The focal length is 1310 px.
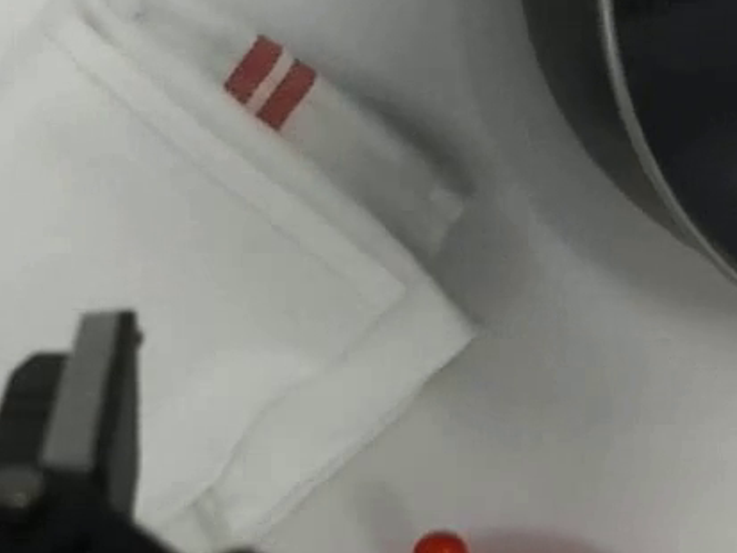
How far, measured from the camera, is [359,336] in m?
0.467

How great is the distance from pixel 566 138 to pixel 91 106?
164mm

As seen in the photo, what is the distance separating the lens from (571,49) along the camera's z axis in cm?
37.1

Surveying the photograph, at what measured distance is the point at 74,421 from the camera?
129 mm

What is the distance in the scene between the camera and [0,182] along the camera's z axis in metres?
0.425

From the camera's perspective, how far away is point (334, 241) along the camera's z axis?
0.448 metres

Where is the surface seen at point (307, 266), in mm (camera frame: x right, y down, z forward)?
(-21, -4, 450)

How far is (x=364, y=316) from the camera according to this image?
46.4 centimetres

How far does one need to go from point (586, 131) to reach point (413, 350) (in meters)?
0.109

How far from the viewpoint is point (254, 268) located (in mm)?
446

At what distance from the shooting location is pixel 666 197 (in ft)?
1.138

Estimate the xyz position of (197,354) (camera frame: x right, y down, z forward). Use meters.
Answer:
(-0.061, 0.027, 0.457)

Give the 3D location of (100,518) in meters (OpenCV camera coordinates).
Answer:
(-0.023, 0.021, 0.112)

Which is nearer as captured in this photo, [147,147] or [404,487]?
[147,147]

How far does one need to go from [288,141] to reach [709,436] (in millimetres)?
201

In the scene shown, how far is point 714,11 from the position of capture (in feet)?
1.141

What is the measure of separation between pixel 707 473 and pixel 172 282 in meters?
0.219

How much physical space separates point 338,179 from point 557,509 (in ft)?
0.527

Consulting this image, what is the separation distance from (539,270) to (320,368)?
86 millimetres
